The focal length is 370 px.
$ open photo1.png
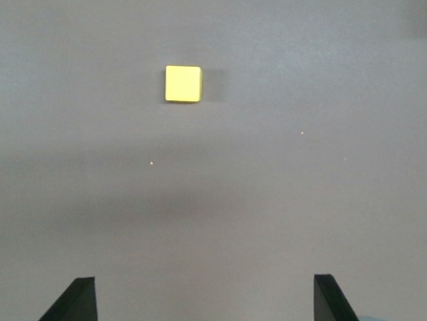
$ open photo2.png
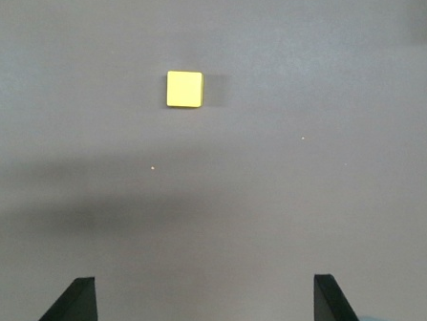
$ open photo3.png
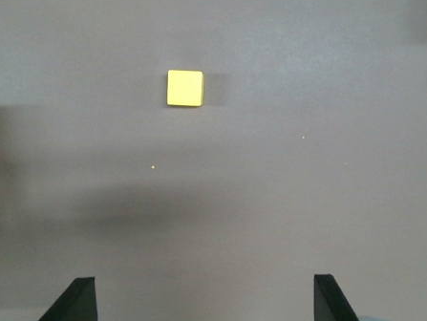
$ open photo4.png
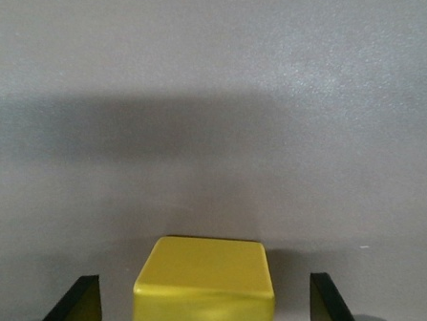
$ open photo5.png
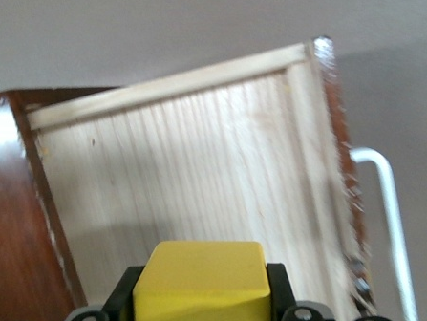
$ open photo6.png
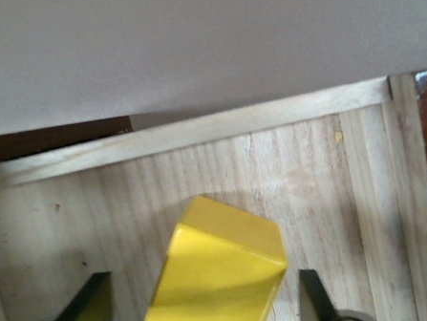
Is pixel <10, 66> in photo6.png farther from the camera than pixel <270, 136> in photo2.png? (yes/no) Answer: no
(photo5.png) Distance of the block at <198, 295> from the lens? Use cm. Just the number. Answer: 13.1
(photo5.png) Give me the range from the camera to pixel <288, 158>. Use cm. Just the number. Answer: 29.4
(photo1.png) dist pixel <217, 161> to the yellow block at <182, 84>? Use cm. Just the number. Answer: 14.1
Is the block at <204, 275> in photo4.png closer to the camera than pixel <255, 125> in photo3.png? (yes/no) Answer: yes
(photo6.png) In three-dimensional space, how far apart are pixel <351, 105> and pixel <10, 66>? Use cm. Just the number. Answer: 32.0
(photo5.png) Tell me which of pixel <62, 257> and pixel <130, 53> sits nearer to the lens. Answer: pixel <62, 257>
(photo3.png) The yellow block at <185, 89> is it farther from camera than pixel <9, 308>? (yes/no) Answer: no
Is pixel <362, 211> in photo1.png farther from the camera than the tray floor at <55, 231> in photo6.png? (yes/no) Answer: yes
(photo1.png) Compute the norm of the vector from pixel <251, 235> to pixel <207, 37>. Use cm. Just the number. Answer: 32.7
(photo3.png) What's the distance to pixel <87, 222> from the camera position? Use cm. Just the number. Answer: 63.0
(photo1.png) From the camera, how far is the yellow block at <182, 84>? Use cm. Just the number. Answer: 52.6
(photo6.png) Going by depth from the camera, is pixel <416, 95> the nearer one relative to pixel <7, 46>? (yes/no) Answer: yes
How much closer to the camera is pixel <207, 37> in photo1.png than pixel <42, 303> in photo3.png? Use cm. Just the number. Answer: 9.3
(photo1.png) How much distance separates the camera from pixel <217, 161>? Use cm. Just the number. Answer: 60.0
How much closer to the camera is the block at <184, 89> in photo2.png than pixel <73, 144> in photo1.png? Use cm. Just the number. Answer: 8.1
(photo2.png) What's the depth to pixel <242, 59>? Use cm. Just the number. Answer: 57.1
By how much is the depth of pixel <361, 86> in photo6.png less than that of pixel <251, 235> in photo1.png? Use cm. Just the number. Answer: 47.8
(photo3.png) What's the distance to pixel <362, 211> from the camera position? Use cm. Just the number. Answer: 60.1
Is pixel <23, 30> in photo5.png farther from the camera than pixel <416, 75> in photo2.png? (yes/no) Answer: no
